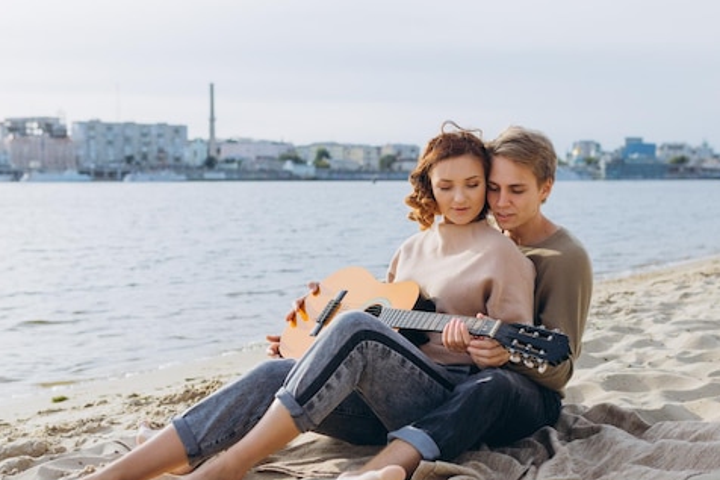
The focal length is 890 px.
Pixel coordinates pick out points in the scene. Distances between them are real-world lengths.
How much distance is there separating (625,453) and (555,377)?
0.35m

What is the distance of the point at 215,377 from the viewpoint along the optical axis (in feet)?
20.4

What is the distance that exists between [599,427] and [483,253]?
2.79 ft

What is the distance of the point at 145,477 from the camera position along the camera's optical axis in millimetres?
3033

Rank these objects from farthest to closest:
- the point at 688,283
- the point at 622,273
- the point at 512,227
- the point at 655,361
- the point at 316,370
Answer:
the point at 622,273 > the point at 688,283 > the point at 655,361 > the point at 512,227 > the point at 316,370

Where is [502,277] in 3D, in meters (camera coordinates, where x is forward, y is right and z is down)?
(3.06, 0.49, 0.13)

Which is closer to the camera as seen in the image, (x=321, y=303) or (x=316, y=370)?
(x=316, y=370)

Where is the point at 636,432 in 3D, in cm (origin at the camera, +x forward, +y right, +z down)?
(341, 107, 74)

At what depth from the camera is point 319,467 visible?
318cm

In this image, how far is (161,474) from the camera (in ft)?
10.1

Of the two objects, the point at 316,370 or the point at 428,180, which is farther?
the point at 428,180

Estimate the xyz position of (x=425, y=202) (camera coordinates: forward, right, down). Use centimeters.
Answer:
(349, 26, -15)

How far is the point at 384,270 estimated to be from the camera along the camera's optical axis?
1469 centimetres

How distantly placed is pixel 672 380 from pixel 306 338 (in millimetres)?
1797

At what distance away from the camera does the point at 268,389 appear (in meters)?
3.10

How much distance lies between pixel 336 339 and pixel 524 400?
0.75 metres

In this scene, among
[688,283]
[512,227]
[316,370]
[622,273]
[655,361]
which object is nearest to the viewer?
[316,370]

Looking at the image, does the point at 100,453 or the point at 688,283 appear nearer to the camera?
the point at 100,453

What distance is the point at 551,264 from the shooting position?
3.19 m

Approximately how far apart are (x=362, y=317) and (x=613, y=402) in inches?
62.1

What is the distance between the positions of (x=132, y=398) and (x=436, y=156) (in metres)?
2.96

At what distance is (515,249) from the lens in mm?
3149

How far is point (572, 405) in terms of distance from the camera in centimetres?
382
